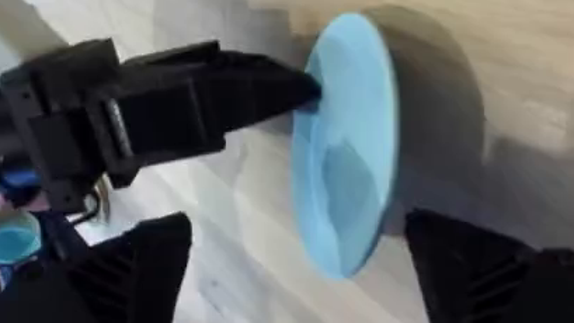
Input: Is the camera more than 80 centimetres away from the spot at pixel column 159, row 204?
Output: No
Input: Estimate the distance from the camera to the spot at pixel column 90, row 69. Answer in centimetres. A rough figure will do. Tell me briefly.
Output: I'd estimate 23 centimetres.
Input: Where along the depth axis is the spot at pixel column 402, row 236, counting from the camera (centimetres)? A rough figure will do. Tell me briefly.
Output: Looks like 25 centimetres.
Input: Quick check: how far is the spot at pixel column 216, row 316 from the spot at pixel column 159, row 204 (centimetres)? A rough figure will do. Tell me briefly.
Output: Close to 11 centimetres.
